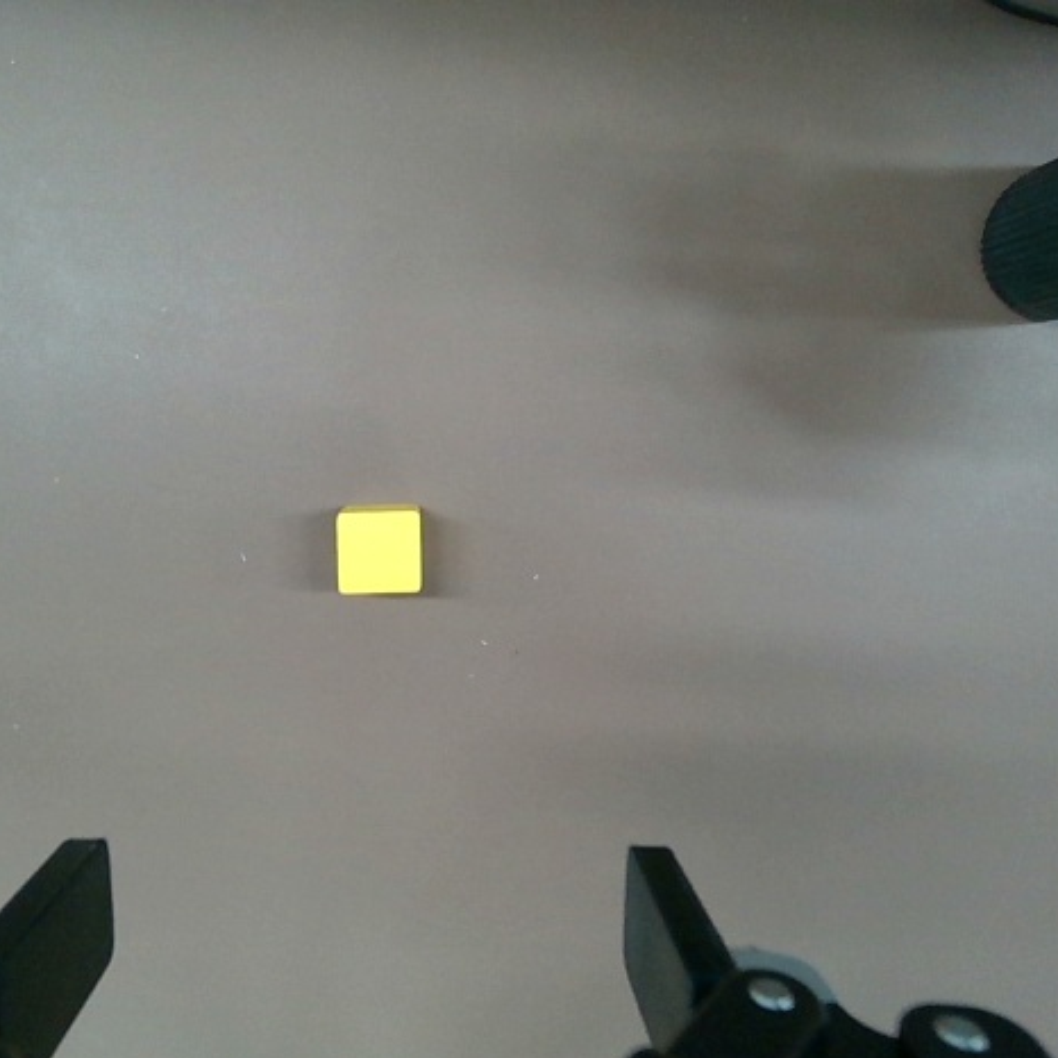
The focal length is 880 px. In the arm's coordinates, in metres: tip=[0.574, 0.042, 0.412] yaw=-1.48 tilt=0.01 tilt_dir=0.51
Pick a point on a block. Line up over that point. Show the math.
Block: at (380, 539)
Spot straight below the gripper: (413, 583)
Offset right in the image ~ -0.020 m
Offset up in the image ~ 0.027 m
Image right, in the arm's axes = (cos(yaw), sin(yaw)) = (cos(-1.48), sin(-1.48)) = (0.091, -0.996)
Image up, in the arm's axes = (-sin(yaw), cos(yaw)) = (0.996, 0.091)
Move = offset right * image right + offset up * image up = -0.020 * (0.091, -0.996) + 0.027 * (0.996, 0.091) = (0.025, 0.022) m
Target = tip + move = (0.574, 0.042) + (0.025, 0.022) = (0.599, 0.064) m
Length of the move = sqrt(0.025**2 + 0.022**2) = 0.033 m
Lined up before the move (within 0.02 m)? 0.033 >= 0.02, so no
